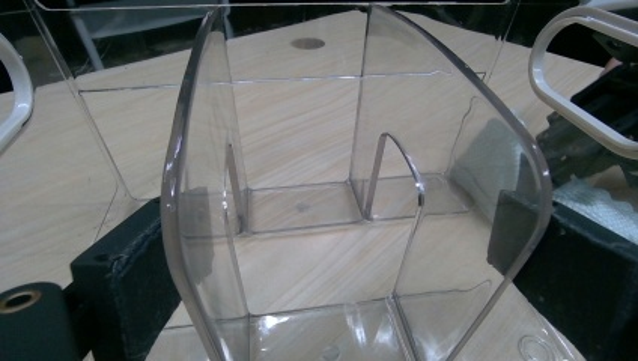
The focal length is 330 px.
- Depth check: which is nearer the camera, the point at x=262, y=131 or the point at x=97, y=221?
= point at x=97, y=221
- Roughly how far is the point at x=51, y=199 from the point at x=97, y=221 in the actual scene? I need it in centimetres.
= 5
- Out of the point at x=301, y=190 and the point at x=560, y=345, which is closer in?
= point at x=560, y=345
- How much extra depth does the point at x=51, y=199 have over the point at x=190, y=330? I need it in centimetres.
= 7
